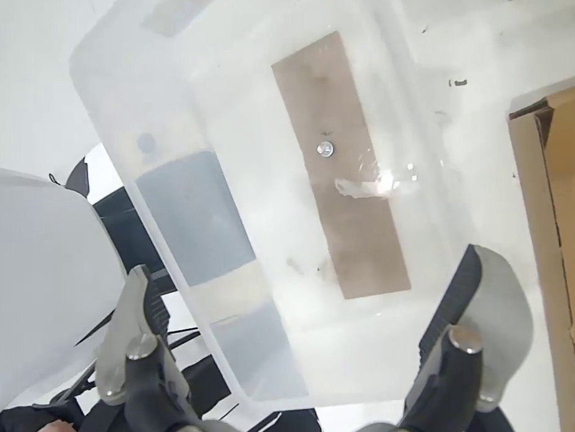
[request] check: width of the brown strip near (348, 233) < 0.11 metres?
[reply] Yes
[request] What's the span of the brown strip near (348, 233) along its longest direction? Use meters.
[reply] About 0.216 metres
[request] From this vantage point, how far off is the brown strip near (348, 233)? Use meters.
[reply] About 0.265 metres
